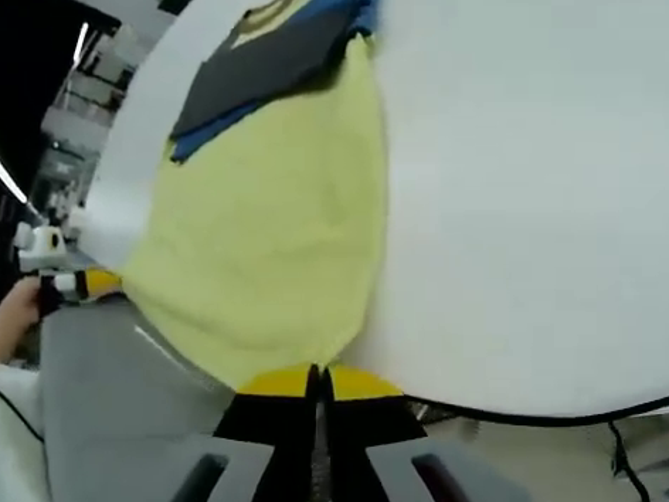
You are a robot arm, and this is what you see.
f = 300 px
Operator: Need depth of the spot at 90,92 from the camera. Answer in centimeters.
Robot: approximately 353.4 centimeters
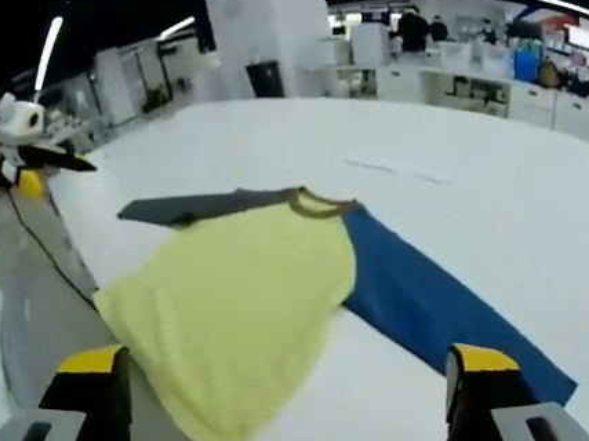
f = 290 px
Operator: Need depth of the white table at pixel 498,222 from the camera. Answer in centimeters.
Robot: approximately 40.8 centimeters
